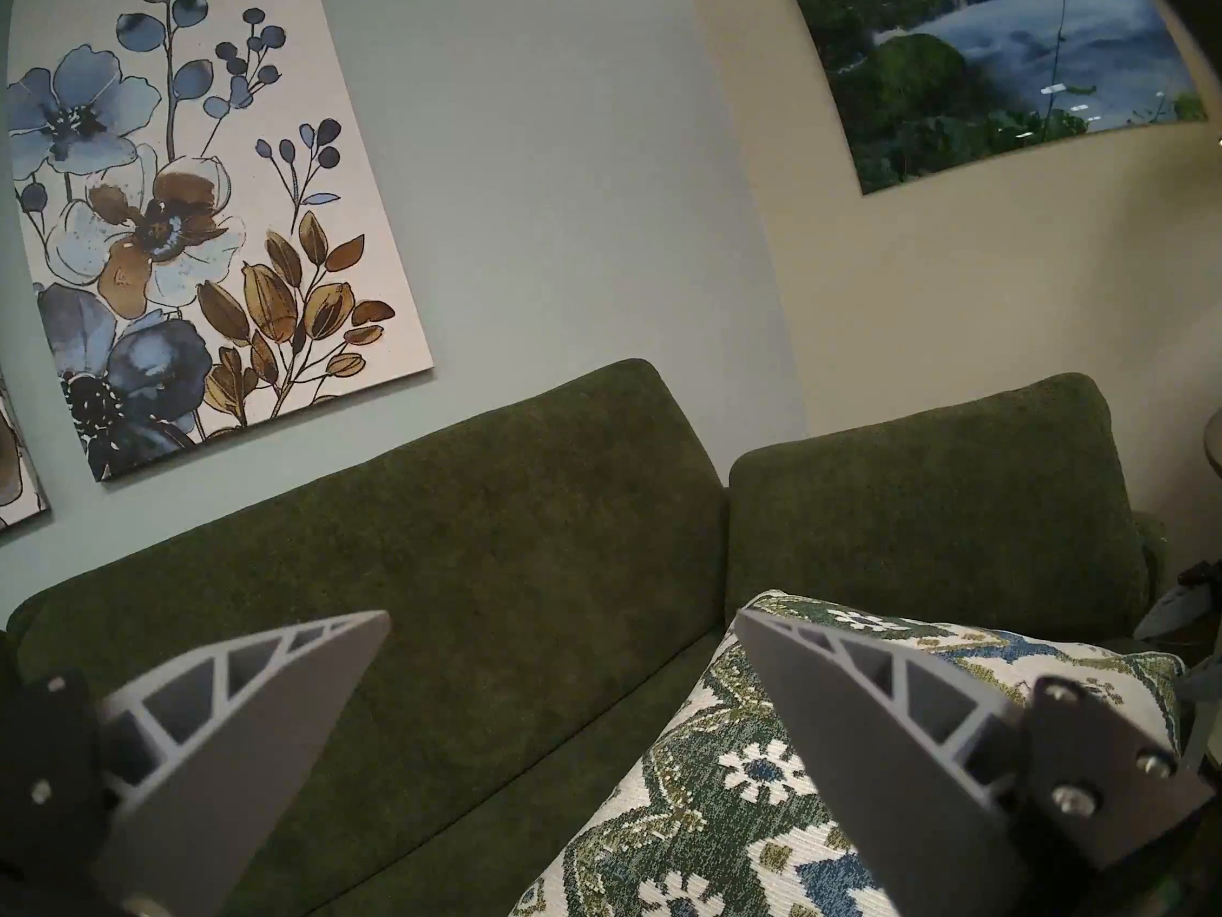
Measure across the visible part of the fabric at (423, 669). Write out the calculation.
Physical size: about 43.5 cm
Endpoints: (318, 480), (492, 794)
Apparent size = sqrt((492 - 318)^2 + (794 - 480)^2) = 359 px
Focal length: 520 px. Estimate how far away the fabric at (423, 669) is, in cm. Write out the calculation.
Distance = focal length * physical size / apparent size = 520 * 43.5 / 359 = 63.0 cm
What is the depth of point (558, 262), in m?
1.19
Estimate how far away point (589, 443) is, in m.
0.79
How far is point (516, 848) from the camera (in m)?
0.51
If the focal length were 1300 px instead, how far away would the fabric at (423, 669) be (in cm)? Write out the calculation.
Distance = focal length * physical size / apparent size = 1300 * 43.5 / 359 = 157.5 cm
